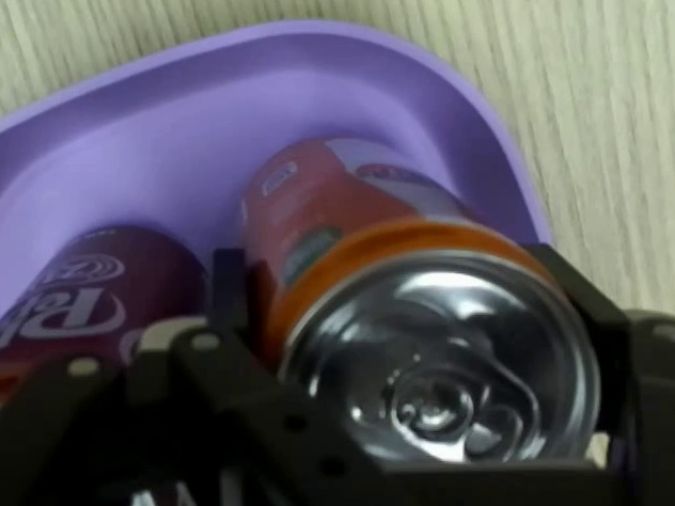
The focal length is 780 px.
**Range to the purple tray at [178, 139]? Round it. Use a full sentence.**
The camera sees the purple tray at [178, 139] at a depth of 0.23 meters.

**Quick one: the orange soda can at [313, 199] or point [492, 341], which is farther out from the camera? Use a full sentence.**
Of point [492, 341] and the orange soda can at [313, 199], the more remote from the camera is the orange soda can at [313, 199].

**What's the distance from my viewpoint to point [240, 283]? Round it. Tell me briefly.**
The depth of point [240, 283] is 0.14 meters.

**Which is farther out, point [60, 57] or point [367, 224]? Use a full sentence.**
Of point [60, 57] and point [367, 224], the more remote from the camera is point [60, 57].

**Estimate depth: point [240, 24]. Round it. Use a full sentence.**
The distance from the camera to point [240, 24] comes out to 0.22 meters.

